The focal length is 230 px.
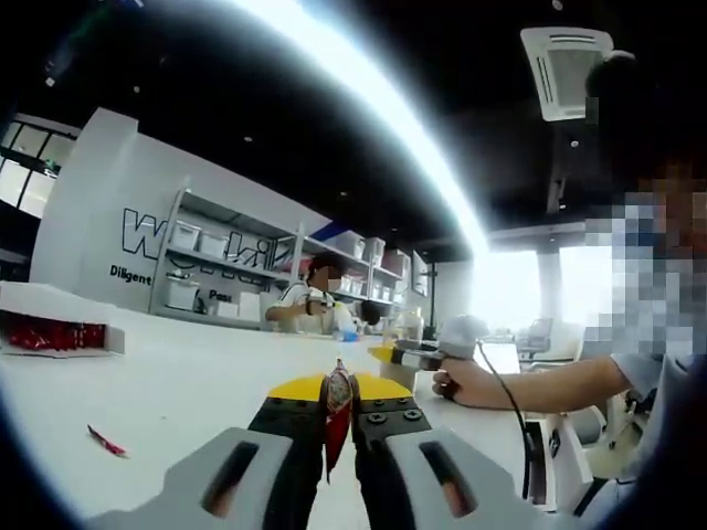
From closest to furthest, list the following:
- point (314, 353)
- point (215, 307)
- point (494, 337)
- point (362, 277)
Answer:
point (314, 353) < point (215, 307) < point (494, 337) < point (362, 277)

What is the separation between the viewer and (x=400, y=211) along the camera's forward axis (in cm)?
387.0

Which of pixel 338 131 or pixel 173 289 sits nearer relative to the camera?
pixel 173 289

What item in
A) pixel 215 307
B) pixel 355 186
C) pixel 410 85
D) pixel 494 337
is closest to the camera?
pixel 410 85

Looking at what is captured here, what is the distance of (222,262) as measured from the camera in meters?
2.01

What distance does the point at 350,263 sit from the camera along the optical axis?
12.391 feet

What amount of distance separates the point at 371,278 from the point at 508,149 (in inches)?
112.34

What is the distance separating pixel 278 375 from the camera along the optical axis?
43.8cm

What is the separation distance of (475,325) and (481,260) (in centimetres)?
559.5

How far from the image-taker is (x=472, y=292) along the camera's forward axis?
16.350ft

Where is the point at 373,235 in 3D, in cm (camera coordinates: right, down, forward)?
(55.7, -65.3, 473.1)

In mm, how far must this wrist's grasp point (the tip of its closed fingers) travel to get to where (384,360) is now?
279

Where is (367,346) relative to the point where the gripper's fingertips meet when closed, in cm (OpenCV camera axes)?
(11.2, 37.0, 106.8)

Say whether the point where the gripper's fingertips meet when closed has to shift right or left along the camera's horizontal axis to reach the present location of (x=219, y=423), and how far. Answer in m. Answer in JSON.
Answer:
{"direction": "left", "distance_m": 0.138}

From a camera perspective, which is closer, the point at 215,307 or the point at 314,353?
the point at 314,353

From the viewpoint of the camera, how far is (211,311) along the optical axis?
2008mm

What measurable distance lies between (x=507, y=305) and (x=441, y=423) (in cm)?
530.7

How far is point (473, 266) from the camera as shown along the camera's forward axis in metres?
5.14

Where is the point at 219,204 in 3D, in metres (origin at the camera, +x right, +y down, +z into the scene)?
(-1.288, -0.634, 2.039)

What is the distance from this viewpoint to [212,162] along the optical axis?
245.9 cm

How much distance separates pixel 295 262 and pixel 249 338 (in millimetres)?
1770

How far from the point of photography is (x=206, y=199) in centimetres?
191.9

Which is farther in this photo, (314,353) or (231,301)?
(231,301)

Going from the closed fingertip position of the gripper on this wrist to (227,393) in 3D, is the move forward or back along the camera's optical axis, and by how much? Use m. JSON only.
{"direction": "forward", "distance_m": 0.152}

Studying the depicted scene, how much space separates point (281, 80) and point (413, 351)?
2.23 m

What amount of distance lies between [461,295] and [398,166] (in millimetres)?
3786

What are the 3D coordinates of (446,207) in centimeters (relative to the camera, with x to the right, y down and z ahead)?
(167.8, -101.4, 355.2)
